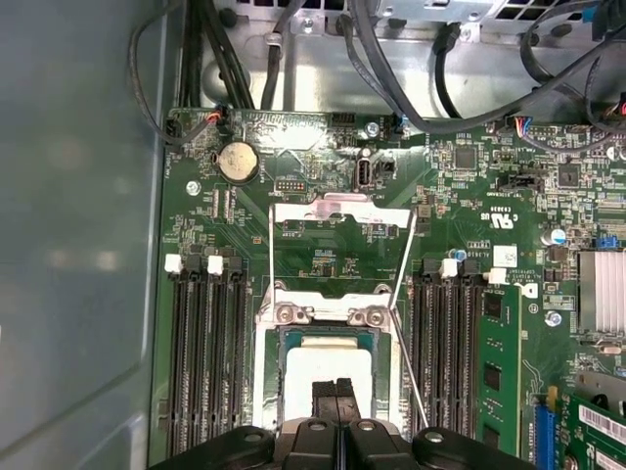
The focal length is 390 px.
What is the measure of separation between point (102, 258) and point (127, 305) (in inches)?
1.26

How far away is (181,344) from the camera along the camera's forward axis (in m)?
0.20

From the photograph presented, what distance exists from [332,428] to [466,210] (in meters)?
0.15

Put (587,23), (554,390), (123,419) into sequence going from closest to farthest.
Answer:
1. (123,419)
2. (554,390)
3. (587,23)

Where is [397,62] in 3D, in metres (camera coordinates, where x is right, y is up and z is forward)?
(0.051, 0.105, 0.228)

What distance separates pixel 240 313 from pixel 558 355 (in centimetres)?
17.0

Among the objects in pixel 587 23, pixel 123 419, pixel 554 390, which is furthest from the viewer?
pixel 587 23

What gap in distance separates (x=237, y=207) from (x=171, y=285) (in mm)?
53

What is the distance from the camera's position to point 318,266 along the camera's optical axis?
0.673 ft

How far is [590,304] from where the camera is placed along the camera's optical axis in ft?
0.66

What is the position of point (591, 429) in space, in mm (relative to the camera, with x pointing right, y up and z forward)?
(123, -84, 169)

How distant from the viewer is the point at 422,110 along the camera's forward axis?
226 millimetres

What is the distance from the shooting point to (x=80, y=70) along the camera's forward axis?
132 millimetres

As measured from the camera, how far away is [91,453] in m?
0.15

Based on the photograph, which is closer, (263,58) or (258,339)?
(258,339)

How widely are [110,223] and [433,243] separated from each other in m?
0.16

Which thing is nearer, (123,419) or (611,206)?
(123,419)

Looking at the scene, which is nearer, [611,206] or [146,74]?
[146,74]

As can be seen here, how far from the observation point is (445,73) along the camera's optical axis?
0.23 m

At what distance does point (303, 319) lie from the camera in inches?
7.78

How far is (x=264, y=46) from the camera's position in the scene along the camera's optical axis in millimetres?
230

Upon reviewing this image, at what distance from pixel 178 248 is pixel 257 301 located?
0.05 m

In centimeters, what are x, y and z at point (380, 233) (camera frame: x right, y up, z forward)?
(3.7, 0.3, 20.7)
